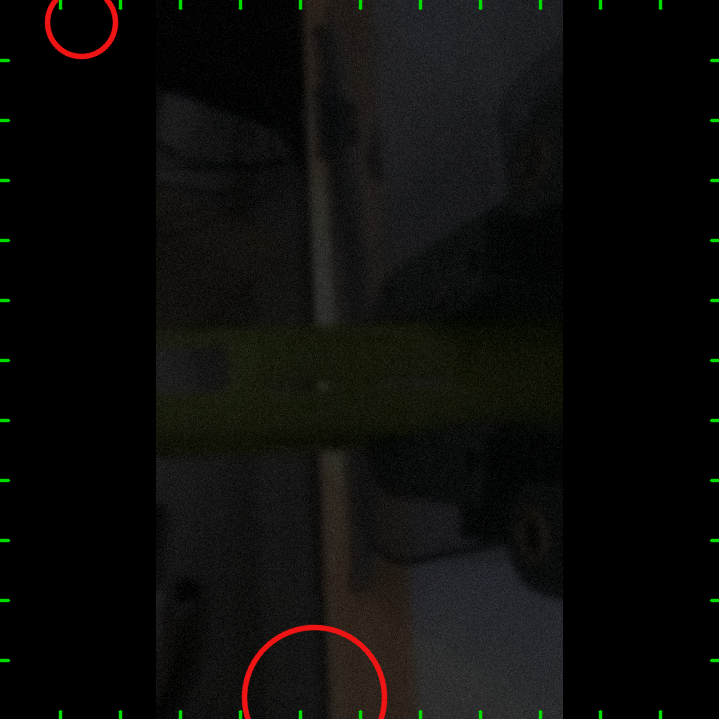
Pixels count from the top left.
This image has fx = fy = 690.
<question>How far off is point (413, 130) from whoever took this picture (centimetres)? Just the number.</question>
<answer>29.8</answer>
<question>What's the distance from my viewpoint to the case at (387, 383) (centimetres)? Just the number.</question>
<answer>7.3</answer>
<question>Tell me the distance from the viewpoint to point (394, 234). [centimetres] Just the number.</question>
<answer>26.7</answer>
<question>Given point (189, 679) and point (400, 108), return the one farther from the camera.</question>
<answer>point (189, 679)</answer>
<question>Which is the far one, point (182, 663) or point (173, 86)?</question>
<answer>point (182, 663)</answer>
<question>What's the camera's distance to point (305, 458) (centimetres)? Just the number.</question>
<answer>152.4</answer>
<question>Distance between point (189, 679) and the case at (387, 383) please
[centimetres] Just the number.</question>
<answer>194.6</answer>
